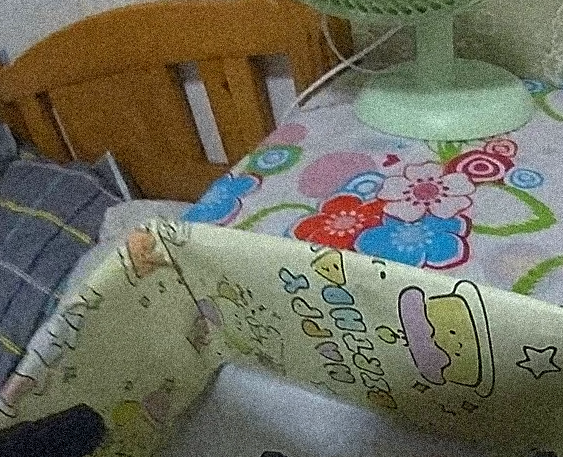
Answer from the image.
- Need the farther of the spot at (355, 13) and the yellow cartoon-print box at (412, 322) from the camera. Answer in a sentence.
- The spot at (355, 13) is the more distant one.
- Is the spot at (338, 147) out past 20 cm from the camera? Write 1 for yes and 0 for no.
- 1
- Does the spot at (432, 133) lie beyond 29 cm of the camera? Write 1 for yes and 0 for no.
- 1
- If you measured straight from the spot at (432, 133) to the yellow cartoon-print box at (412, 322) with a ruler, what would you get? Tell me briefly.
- Estimated: 28.5 cm.
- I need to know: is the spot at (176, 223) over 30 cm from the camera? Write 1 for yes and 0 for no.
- 0
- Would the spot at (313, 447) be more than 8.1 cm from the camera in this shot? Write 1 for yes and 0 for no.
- 1
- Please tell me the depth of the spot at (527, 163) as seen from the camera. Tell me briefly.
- Roughly 34.4 cm.
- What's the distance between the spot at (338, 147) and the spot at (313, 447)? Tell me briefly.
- Around 27.9 cm.
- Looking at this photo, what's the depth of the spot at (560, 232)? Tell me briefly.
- Somewhere near 27.6 cm.
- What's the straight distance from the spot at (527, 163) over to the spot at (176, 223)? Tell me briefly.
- Close to 28.2 cm.
